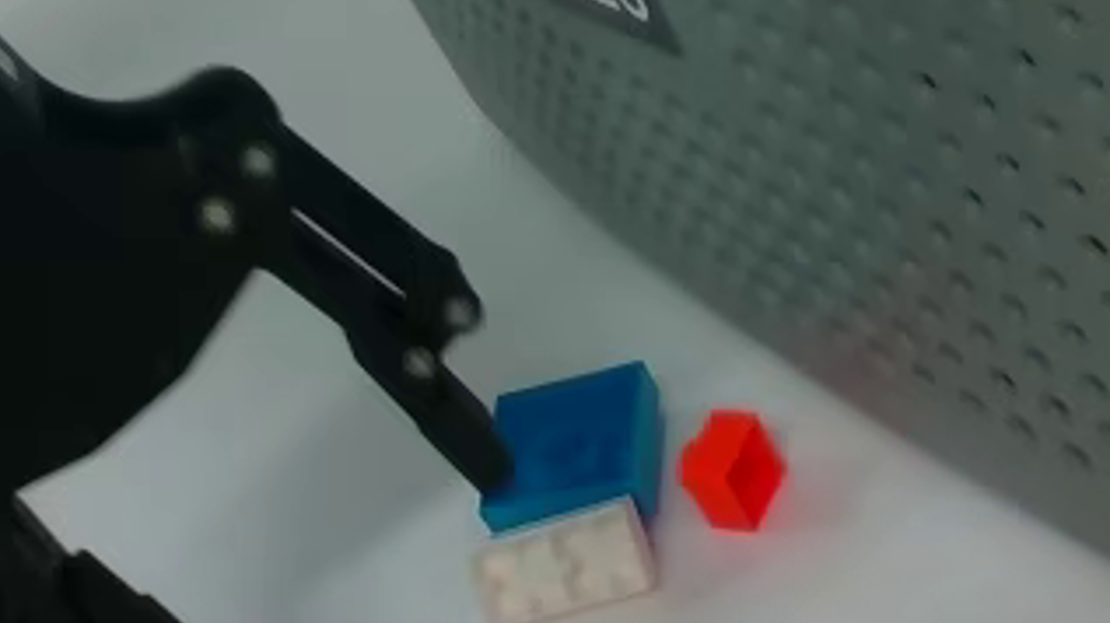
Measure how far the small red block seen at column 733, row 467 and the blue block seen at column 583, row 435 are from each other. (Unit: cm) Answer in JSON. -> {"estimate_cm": 3.8}
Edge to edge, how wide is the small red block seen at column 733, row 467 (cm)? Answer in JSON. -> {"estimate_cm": 1.8}
